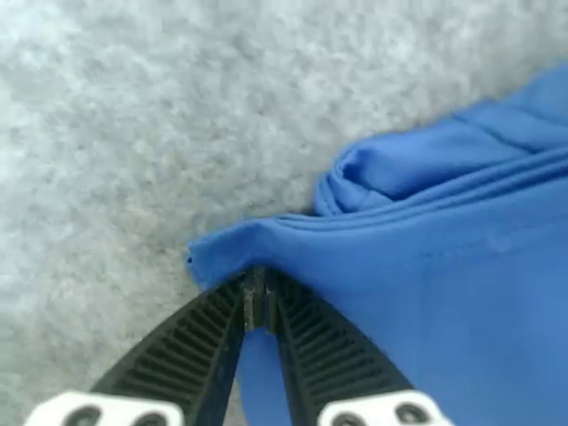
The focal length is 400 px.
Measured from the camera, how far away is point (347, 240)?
114 mm

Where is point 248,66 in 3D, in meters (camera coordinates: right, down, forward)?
(-0.012, -0.039, 0.106)

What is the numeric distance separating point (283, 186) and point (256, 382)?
0.069 m

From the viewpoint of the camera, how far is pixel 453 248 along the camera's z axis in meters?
0.118

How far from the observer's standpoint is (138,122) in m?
0.111

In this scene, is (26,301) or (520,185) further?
(26,301)

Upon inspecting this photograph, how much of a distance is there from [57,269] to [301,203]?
8.2 cm

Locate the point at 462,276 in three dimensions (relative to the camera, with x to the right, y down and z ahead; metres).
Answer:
(0.052, 0.019, 0.123)

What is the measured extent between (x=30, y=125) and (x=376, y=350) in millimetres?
110

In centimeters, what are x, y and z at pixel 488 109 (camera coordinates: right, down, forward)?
(5.2, -2.7, 10.6)

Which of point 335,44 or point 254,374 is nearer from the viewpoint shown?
point 335,44

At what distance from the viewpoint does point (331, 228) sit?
0.372 ft

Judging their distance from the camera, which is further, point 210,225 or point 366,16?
point 210,225

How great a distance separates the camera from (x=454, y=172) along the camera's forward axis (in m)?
0.108

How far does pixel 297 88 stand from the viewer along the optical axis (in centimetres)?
10.8

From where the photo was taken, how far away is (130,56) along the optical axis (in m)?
0.105

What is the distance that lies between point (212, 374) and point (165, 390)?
0.033ft

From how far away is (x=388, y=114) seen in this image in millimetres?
111

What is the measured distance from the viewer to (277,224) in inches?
4.63

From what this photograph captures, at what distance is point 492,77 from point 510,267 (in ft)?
0.183

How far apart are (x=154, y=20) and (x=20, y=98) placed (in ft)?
0.142
